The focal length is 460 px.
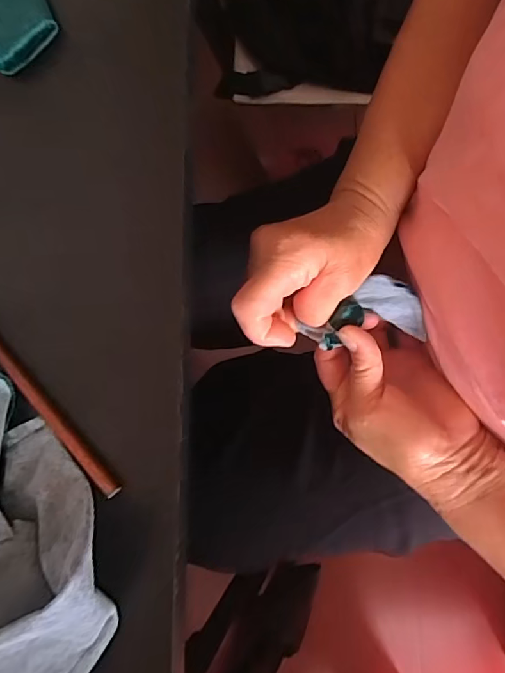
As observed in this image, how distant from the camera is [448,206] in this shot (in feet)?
0.800

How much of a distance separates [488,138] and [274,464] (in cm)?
30.4

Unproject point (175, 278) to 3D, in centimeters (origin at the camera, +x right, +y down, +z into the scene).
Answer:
(-4.3, -4.1, 30.7)

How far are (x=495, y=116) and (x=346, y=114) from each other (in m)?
0.411

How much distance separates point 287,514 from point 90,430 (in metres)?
0.184

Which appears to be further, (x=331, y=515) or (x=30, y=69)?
(x=331, y=515)

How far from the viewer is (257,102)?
1.846ft

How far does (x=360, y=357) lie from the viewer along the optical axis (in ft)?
0.971

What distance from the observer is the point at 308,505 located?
395 mm

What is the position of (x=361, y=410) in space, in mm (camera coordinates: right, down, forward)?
(74, 44, 295)

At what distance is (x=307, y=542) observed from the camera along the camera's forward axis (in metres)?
0.405

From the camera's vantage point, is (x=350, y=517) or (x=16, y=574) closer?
(x=16, y=574)

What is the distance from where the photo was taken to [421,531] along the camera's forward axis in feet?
1.248

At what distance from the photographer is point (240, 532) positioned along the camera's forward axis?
0.414m

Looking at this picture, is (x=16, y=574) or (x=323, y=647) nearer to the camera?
(x=16, y=574)

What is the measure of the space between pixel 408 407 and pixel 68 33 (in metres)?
0.327

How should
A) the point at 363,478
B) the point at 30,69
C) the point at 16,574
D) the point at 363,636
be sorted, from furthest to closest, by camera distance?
1. the point at 363,636
2. the point at 363,478
3. the point at 30,69
4. the point at 16,574

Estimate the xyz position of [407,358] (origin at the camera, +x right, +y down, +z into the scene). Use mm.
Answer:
(118, 13, 327)

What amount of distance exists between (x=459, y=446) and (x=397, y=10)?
0.508 meters

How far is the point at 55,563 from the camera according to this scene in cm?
26.9

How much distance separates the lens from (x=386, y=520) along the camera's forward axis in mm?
378

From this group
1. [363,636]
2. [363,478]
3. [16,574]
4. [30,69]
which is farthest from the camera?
[363,636]

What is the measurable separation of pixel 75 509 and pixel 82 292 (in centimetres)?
11.7
